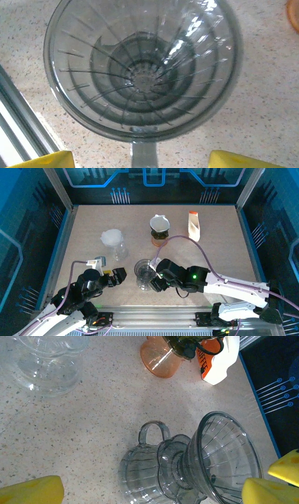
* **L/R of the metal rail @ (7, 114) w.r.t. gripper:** Left
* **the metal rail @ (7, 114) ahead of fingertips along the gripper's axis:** 16.0 centimeters
